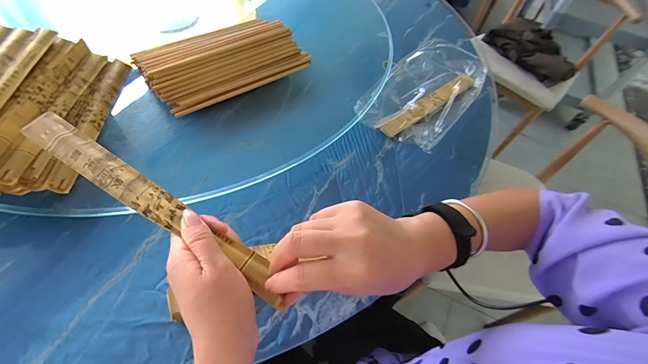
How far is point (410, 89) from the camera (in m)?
0.58
